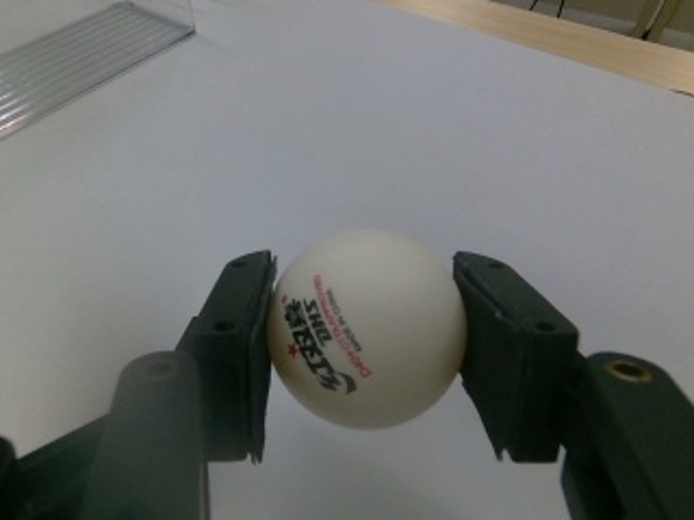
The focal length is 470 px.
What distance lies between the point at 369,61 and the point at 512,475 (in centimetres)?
26.9

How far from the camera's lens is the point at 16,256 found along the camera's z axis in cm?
21.7

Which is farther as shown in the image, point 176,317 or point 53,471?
point 176,317

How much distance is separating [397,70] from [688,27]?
4.437 feet

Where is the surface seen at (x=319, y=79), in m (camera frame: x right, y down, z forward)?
(-0.018, -0.120, 0.312)

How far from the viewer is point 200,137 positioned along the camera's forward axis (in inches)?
10.77

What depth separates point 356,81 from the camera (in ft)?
1.017

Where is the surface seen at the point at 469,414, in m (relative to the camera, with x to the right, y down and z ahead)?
(0.044, 0.056, 0.173)

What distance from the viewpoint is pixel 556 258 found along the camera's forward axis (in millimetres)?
218

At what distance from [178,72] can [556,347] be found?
0.322 meters

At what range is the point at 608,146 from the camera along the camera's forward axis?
0.875 ft

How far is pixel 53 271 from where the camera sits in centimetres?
21.2

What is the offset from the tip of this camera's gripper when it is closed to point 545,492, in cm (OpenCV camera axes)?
(6.2, 7.0, 4.4)

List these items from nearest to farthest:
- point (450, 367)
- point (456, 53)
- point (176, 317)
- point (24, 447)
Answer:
point (450, 367) → point (24, 447) → point (176, 317) → point (456, 53)

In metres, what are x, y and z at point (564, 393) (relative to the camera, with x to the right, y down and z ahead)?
(0.033, 0.020, 0.072)

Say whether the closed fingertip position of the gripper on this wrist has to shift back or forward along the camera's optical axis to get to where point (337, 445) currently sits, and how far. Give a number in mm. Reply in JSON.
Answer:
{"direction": "forward", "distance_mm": 53}

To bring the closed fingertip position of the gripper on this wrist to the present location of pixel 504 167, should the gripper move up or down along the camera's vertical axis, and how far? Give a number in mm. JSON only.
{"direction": "up", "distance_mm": 56}

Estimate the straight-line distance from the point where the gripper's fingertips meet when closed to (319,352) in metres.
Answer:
0.036

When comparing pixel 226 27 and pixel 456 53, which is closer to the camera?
pixel 456 53

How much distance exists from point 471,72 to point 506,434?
11.29 inches

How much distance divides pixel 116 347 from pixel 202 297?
0.132 ft

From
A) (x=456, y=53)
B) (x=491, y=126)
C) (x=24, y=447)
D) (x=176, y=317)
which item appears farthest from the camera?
(x=456, y=53)

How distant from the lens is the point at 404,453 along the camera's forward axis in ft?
0.538

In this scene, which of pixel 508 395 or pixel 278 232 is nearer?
pixel 508 395

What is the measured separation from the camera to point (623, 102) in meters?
0.292

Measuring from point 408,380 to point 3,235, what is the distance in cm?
23.7

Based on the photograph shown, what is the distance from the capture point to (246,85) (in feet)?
1.010
